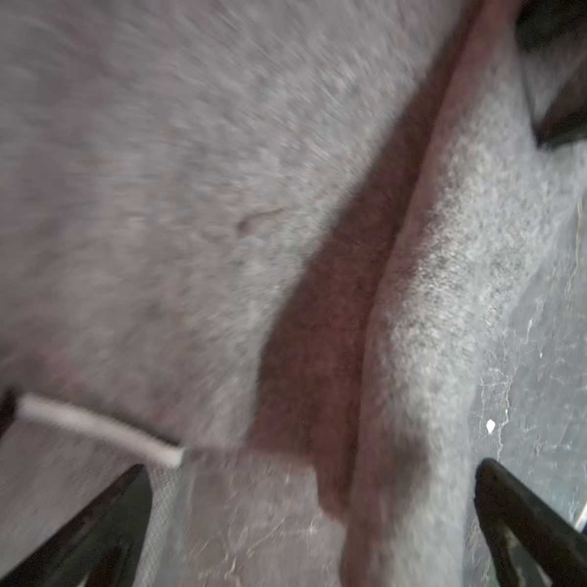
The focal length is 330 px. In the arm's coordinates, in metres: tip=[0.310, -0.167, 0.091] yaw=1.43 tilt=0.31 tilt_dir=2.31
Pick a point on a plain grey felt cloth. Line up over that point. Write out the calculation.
Plain grey felt cloth: at (214, 217)
Where the gripper would land: (283, 358)
Error right in the image ≈ -0.030 m
Error up in the image ≈ 0.067 m
Image right, in the arm's axes = (cos(yaw), sin(yaw)) = (cos(1.43), sin(1.43)) = (0.140, 0.990)
Image up, in the arm's axes = (-sin(yaw), cos(yaw)) = (-0.990, 0.140)
Move = error right · image right + error up · image up = -0.030 · (0.140, 0.990) + 0.067 · (-0.990, 0.140) = (-0.071, -0.020) m
New position = tip + move = (0.310, -0.167) + (-0.071, -0.020) = (0.239, -0.187) m
Length of the move = √((-0.071)² + (-0.020)²) = 0.074 m
Already lined up (within 0.02 m)? 0.074 ≥ 0.02, so no
